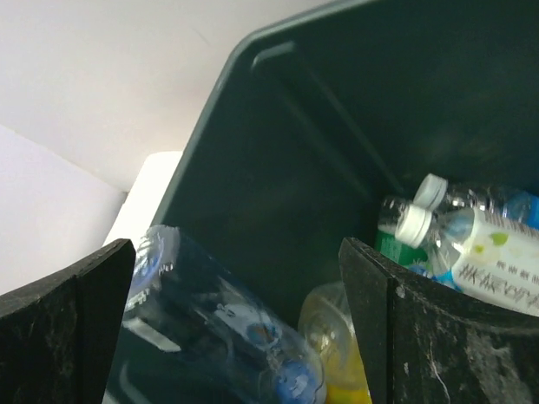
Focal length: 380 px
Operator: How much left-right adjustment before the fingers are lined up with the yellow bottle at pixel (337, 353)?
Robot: Around 61mm to the right.
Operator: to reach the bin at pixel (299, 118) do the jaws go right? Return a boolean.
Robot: true
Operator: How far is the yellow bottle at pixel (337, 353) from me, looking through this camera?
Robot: Roughly 237mm from the viewpoint.
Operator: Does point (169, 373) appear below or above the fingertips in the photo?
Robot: In the photo, point (169, 373) is below the fingertips.
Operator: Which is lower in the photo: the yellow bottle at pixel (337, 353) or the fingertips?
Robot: The yellow bottle at pixel (337, 353) is lower in the photo.
